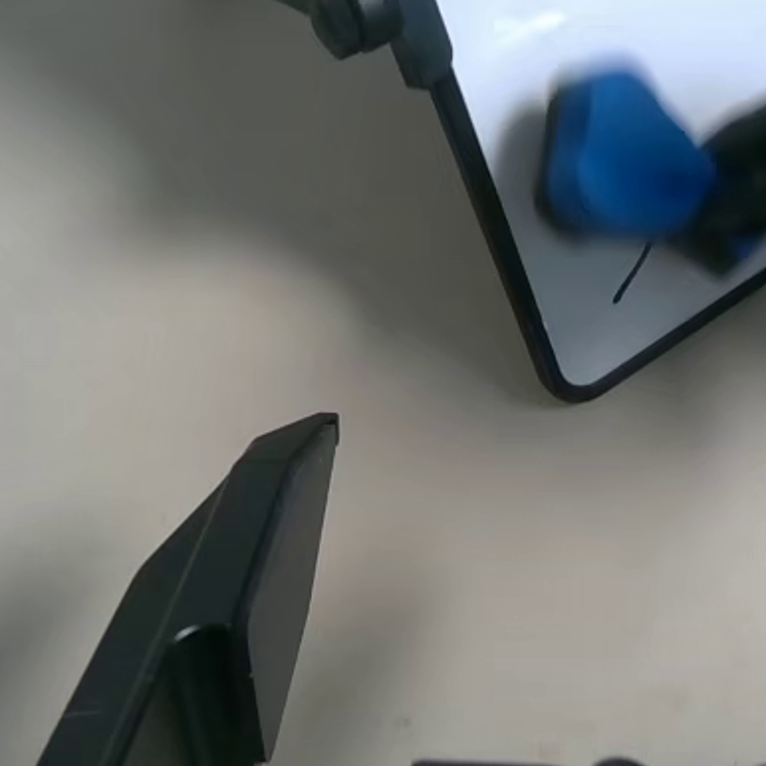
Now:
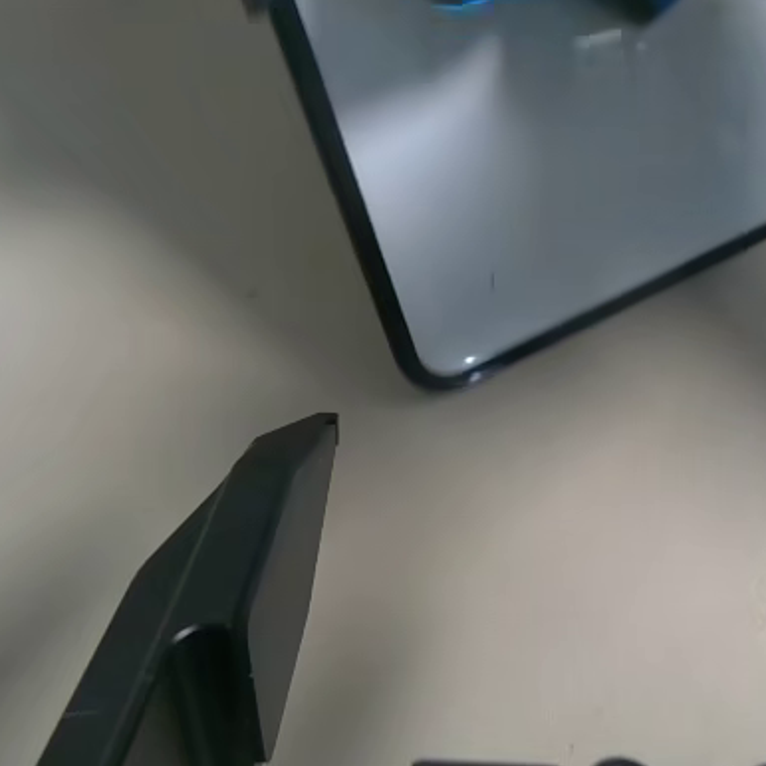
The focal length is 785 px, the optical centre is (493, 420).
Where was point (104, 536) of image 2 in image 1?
[207, 463]
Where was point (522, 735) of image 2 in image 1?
[574, 662]
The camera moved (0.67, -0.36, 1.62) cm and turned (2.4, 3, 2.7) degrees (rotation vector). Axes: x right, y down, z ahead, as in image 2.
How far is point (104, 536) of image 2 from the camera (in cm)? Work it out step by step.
Same point in image 1: (207, 463)
Lens distortion: small
Corrected for the turn = (207, 463) rotated by (-2.4, -3, -2.7) degrees = (162, 512)
Shift in x = 162 - 104 = 58 px
Pixels from centre = 162 - 493 = -331 px
Depth = (focal length * move right - pixels from centre * move ahead) / shift = (785 * 0.67 - (-331) * 1.62) / 58 = (525.95 - (-536.22)) / 58 = 1062.17 / 58 = 18.3 cm
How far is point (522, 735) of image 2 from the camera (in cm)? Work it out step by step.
Same point in image 1: (574, 662)
Lens distortion: small
Corrected for the turn = (574, 662) rotated by (-2.4, -3, -2.7) degrees = (546, 694)
Shift in y = 694 - 735 = -41 px
Pixels from centre = 694 - 420 = 274 px
Depth = (focal length * move down - pixels from centre * move ahead) / shift = (785 * (-0.36) - 274 * 1.62) / (-41) = (-282.6 - 443.88) / (-41) = -726.48 / (-41) = 17.7 cm
